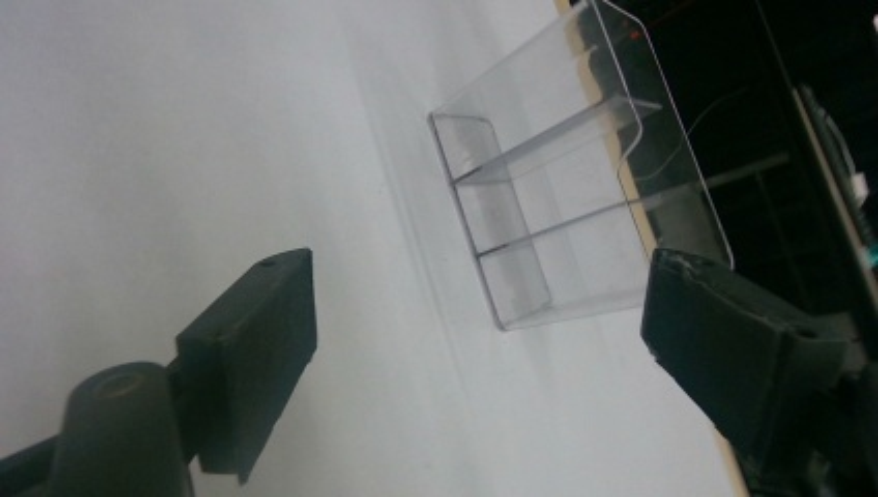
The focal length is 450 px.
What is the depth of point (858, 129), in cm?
146.0
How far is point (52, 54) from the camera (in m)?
0.134
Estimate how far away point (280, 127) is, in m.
0.181
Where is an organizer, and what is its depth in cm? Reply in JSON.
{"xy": [572, 168], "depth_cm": 19.4}
